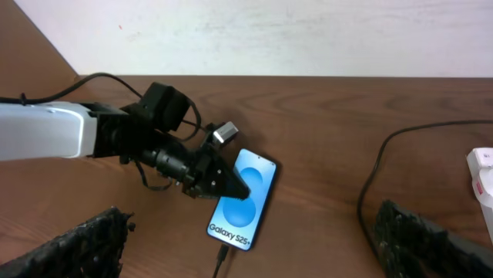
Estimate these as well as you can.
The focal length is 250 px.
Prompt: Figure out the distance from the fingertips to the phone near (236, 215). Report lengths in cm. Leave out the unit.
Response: 31.8

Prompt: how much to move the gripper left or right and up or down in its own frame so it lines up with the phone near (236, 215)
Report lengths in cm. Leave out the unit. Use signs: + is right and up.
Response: (-1.4, -20.8)

